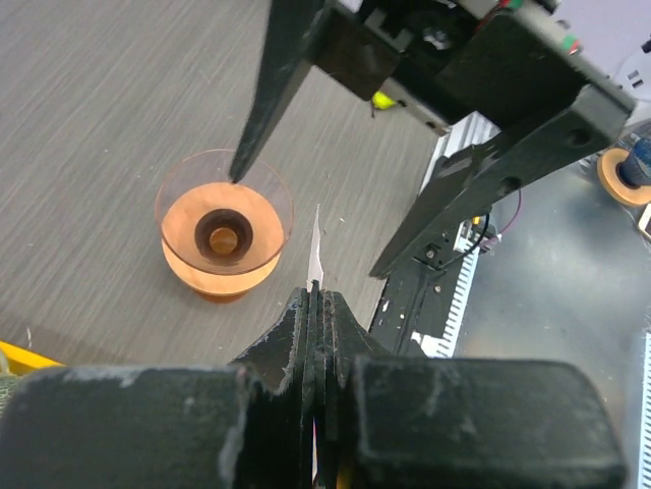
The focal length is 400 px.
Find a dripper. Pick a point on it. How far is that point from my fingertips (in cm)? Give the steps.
Where the fingertips would meet: at (317, 295), depth ≈ 14.9 cm
Dripper: at (223, 234), depth ≈ 42.0 cm
Forward = object depth - fingertip depth = 42.0 - 14.9 = 27.1 cm
Right of the fingertips ≈ -10.5 cm
Down from the fingertips ≈ -3.1 cm
Total distance = √(forward² + right² + down²) = √(27.1² + (-10.5)² + (-3.1)²) = 29.2 cm
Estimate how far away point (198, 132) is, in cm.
59.1
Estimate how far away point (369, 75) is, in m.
0.194
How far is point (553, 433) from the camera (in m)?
0.031
